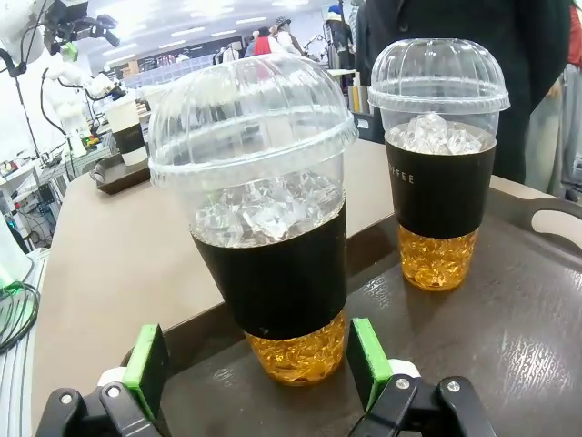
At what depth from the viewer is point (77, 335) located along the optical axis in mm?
260

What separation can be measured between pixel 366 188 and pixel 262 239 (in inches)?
12.81

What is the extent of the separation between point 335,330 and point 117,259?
1.028 ft

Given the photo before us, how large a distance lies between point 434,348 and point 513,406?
68 mm

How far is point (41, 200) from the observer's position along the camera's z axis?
2039 millimetres

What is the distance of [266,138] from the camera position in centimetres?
10.6

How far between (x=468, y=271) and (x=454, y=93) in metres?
0.157

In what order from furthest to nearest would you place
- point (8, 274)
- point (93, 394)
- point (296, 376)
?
point (8, 274) > point (296, 376) > point (93, 394)

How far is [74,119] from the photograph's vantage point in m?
1.953

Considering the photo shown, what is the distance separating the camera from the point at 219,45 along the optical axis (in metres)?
5.440

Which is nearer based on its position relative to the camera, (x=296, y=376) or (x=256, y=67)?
(x=256, y=67)

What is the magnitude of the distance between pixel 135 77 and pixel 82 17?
19.529 ft

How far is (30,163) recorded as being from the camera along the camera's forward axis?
1871 mm

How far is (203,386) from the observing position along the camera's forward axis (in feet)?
0.651

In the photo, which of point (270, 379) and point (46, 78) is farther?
point (46, 78)

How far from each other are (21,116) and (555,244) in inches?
111.77

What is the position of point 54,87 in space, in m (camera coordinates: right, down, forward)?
(-1.669, -0.977, 1.740)

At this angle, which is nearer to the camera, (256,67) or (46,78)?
(256,67)

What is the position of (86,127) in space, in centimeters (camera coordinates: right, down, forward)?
(-161.9, -78.3, 217.8)

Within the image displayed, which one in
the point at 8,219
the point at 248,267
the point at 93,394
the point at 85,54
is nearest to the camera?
the point at 93,394

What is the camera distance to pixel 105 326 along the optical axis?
26.7 cm

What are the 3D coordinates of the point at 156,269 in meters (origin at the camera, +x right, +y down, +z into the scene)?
(-0.147, 0.047, 0.339)

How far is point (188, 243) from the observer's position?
37.5cm
